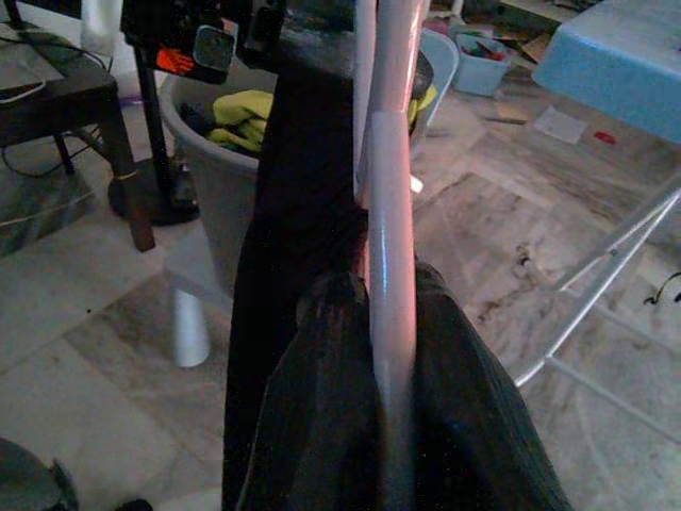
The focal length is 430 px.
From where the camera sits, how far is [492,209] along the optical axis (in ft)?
4.418

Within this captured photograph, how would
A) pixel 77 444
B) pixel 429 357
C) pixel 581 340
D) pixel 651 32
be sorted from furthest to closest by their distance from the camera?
1. pixel 581 340
2. pixel 77 444
3. pixel 651 32
4. pixel 429 357

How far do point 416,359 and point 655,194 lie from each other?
0.724 m

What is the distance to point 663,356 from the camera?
3.350 ft

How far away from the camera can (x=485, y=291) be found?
1.103 meters

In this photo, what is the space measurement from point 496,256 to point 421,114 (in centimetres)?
77.1

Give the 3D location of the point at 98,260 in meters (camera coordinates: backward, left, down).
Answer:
(-1.003, 0.567, 0.025)

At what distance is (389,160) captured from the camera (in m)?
0.070

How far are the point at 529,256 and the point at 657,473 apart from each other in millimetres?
571

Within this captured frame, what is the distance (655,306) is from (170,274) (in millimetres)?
1215

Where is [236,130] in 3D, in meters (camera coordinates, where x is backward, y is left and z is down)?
(-0.503, 0.122, -0.139)

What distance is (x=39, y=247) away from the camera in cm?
100.8

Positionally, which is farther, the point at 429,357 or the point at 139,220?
the point at 139,220

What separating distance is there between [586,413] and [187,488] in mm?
794

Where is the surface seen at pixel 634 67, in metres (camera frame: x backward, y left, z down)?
(-0.304, -0.206, -0.128)

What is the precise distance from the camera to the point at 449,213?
1.303 metres

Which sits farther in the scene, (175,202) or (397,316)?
(175,202)

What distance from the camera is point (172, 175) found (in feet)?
3.587

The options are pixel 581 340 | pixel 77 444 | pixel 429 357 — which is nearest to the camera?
pixel 429 357

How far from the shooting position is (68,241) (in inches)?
40.58

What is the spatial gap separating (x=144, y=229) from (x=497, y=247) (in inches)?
36.55

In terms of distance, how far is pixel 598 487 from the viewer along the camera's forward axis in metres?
0.805

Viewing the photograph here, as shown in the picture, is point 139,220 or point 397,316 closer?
point 397,316
